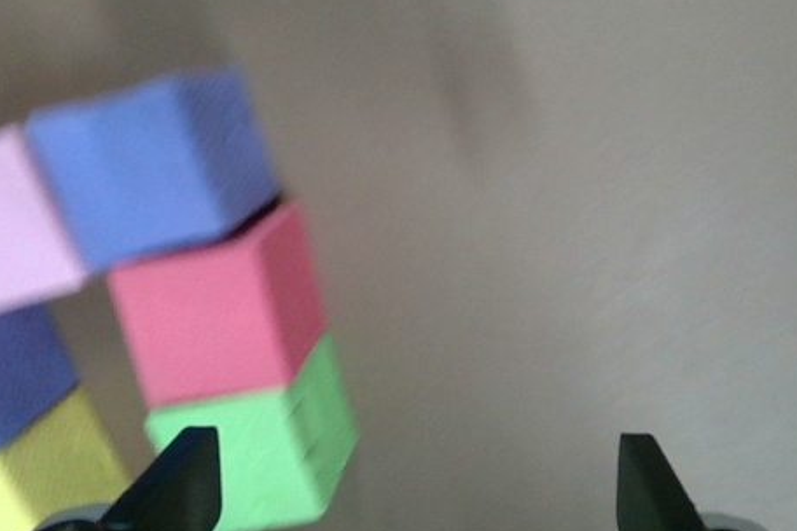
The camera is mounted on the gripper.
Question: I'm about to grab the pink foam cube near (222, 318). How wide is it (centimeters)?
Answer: 7.9 cm

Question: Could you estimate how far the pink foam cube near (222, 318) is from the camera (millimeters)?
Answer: 257 mm

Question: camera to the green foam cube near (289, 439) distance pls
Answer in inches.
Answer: 10.5 in

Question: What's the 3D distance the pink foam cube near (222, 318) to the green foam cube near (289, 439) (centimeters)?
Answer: 5.5 cm

